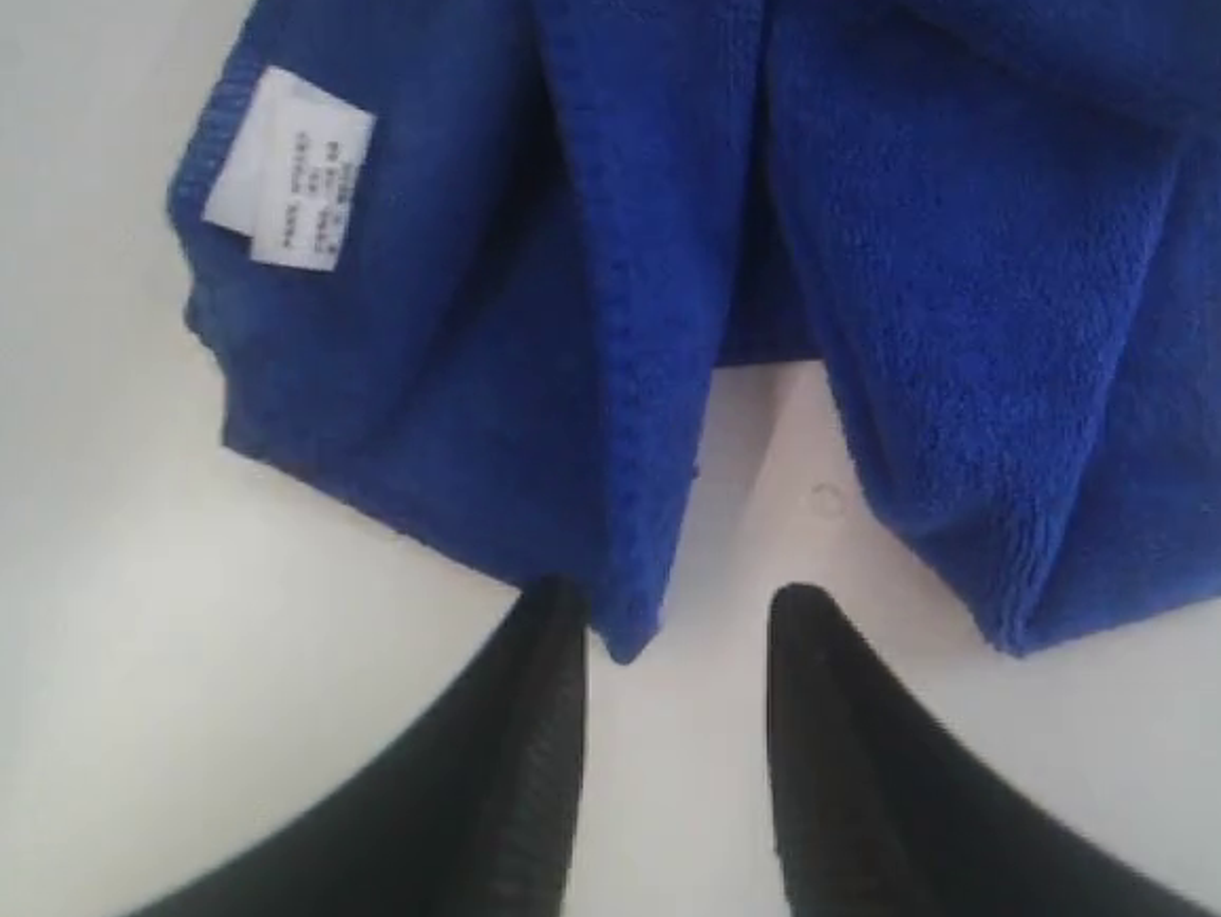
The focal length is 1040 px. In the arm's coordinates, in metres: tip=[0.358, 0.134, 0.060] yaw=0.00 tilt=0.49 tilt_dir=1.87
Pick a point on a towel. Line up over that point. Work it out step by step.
Towel: at (843, 237)
Spot straight below the gripper: (712, 612)
Error right in the image ≈ 0.021 m
Error up in the image ≈ 0.058 m
Image right, in the arm's axes = (cos(yaw), sin(yaw)) = (cos(0.00), sin(0.00)) = (1.000, 0.000)
Image up, in the arm's axes = (-sin(yaw), cos(yaw)) = (0.000, 1.000)
Move = error right × image right + error up × image up = 0.021 × (1.000, 0.000) + 0.058 × (0.000, 1.000) = (0.021, 0.058) m
Goal = tip + move = (0.358, 0.134) + (0.021, 0.058) = (0.379, 0.192) m
Length of the move = √(0.021² + 0.058²) = 0.062 m
Lined up to begin with (within 0.02 m)? 0.062 ≥ 0.02, so no
